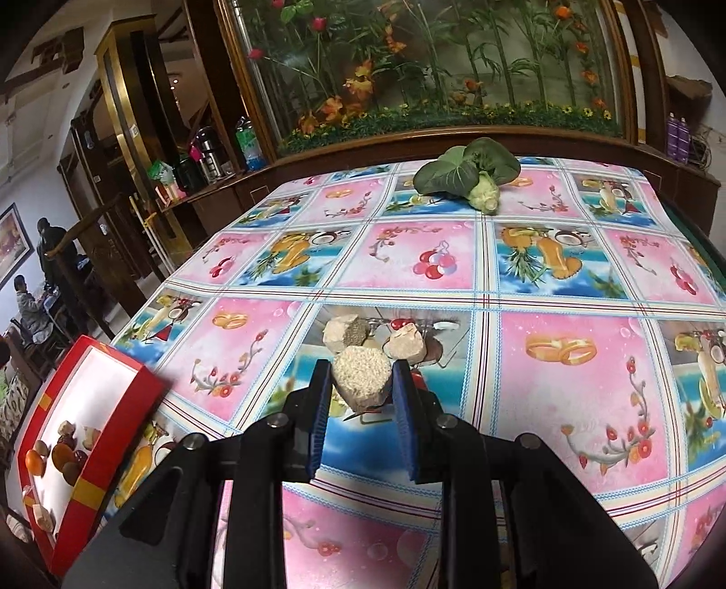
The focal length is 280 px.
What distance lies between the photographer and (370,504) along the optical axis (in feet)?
0.369

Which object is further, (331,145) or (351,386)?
(331,145)

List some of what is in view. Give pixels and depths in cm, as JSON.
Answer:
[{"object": "pale crumbly cake", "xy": [362, 377], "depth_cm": 11.7}]

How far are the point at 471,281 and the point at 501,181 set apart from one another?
0.197m

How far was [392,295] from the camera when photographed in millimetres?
231

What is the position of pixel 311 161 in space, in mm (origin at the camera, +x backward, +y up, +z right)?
(-1234, 672, -235)

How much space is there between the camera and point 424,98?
38.06 inches

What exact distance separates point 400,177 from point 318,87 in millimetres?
1039

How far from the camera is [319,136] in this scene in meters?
1.193

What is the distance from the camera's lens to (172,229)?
1.827 m

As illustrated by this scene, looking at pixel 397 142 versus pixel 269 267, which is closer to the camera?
pixel 269 267

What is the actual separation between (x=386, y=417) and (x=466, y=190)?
0.277 m

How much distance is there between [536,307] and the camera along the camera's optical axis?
0.586 ft

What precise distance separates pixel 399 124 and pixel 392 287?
113.7cm

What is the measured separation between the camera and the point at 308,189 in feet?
1.714

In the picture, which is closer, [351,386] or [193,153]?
[351,386]

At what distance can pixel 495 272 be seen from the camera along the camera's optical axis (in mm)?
220

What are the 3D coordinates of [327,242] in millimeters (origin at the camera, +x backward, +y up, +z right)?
(-339, 70, -39)
